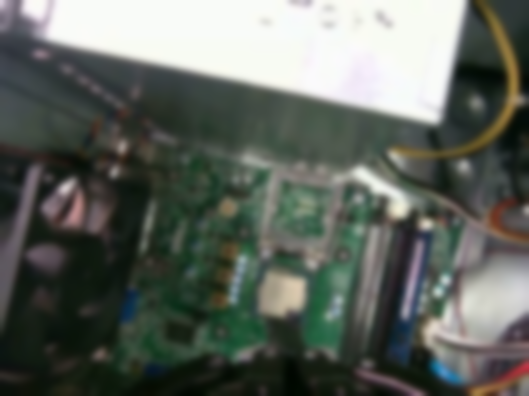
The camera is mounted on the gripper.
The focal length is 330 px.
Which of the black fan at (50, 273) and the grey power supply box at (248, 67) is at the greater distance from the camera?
It would be the black fan.

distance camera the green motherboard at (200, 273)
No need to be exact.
Roughly 24cm.

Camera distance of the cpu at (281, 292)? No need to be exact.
The depth is 24cm.

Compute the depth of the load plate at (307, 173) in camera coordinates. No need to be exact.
Around 22cm.

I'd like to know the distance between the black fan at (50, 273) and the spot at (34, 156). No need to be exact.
5cm or so.

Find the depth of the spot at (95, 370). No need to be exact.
22cm from the camera.

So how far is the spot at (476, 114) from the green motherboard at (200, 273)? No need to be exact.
Roughly 25cm in a straight line.

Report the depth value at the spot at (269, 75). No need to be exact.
Somewhere near 10cm.

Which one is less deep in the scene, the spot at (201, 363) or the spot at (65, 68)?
The closer one is the spot at (201, 363).

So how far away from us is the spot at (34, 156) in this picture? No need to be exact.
About 14cm from the camera.

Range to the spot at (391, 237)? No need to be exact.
It's roughly 24cm from the lens.

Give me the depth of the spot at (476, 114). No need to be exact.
Maybe 25cm.

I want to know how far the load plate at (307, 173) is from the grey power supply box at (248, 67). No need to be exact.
Estimated: 12cm.

